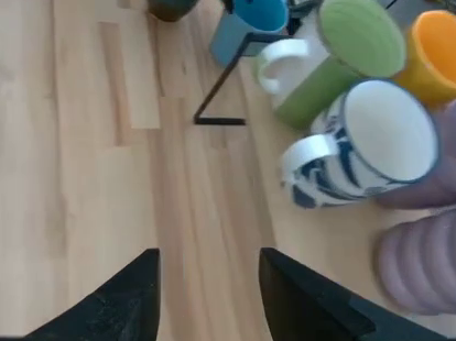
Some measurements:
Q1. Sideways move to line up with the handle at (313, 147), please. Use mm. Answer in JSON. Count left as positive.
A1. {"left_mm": -83}

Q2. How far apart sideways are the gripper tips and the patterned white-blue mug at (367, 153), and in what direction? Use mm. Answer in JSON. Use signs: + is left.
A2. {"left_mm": -119}

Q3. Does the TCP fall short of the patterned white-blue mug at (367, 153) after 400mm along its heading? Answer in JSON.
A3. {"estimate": false}

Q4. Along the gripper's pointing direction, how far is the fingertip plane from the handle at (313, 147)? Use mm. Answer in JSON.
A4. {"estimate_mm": 155}

